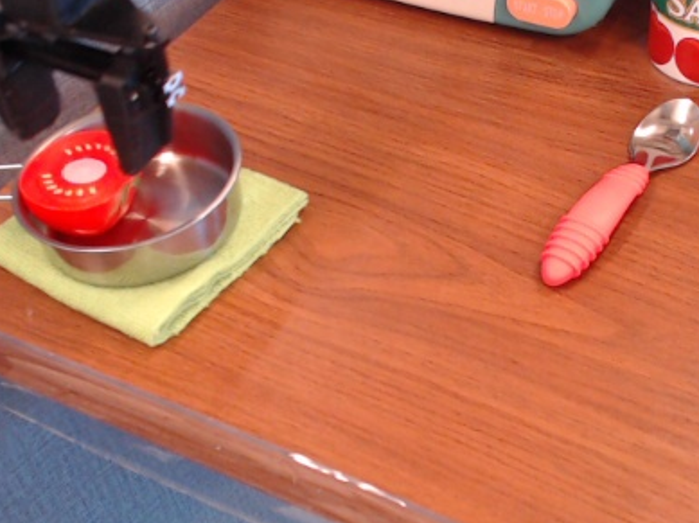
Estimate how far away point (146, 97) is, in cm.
41.3
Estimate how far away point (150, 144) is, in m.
0.441
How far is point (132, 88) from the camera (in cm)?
40.5
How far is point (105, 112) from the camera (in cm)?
41.4
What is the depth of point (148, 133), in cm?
43.8
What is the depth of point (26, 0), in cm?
39.6
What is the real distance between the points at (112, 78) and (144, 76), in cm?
1.2
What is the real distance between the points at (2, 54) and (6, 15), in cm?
2.9
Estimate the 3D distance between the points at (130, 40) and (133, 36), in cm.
0.2
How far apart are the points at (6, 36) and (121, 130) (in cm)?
6.1
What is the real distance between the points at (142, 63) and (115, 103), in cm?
1.8
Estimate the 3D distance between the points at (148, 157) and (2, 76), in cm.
6.4
